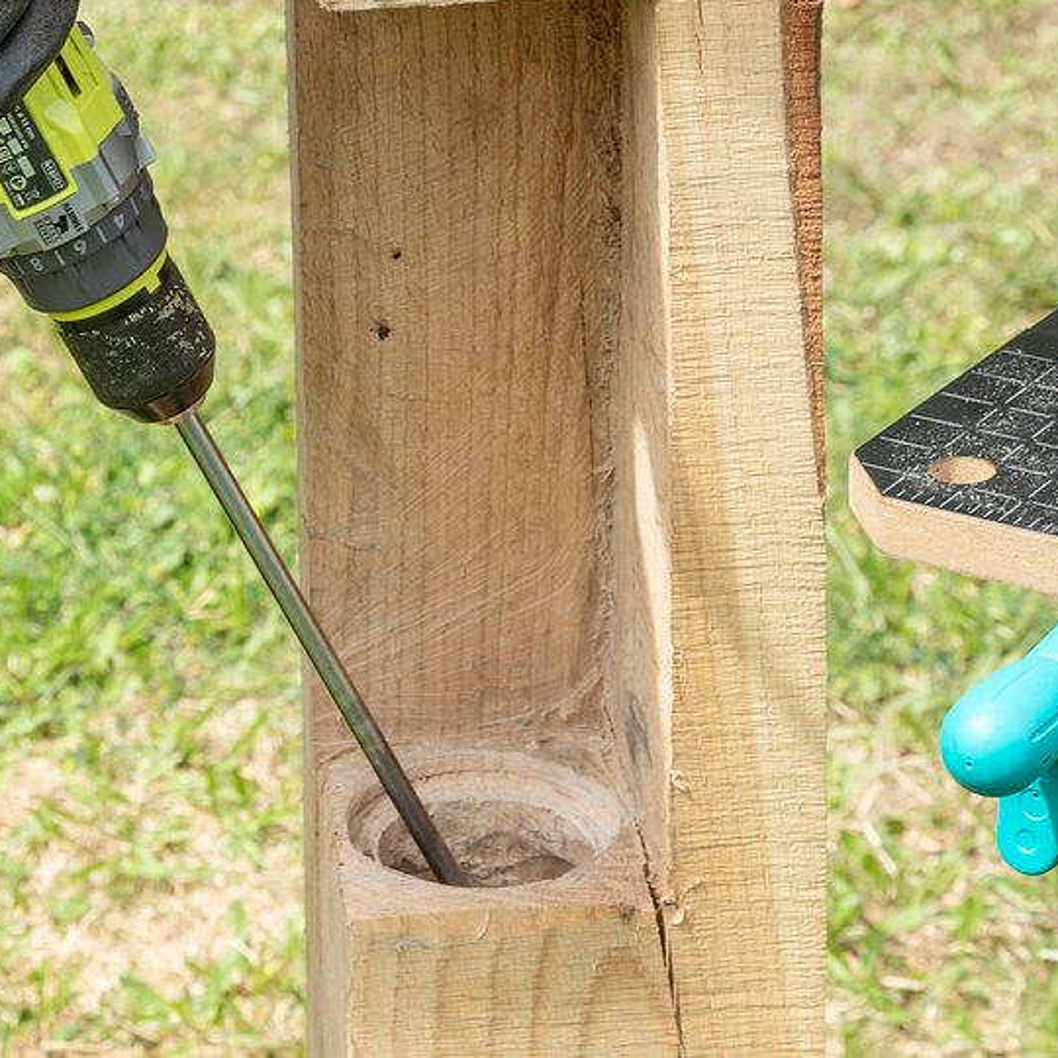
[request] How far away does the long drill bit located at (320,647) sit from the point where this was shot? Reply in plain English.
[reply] It's about 95.5 cm away.
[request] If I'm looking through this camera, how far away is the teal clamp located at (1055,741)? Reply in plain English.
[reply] About 91.3 cm.
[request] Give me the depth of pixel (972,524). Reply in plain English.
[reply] Its depth is about 89.8 cm.
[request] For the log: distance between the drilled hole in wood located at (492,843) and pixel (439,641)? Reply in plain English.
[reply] It's about 5.9 cm.
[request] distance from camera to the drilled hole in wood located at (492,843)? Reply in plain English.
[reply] About 98.2 cm from the camera.
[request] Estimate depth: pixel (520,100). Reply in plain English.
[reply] I'd say 92.4 cm.
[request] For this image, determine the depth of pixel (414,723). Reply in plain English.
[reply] Roughly 99.5 cm.
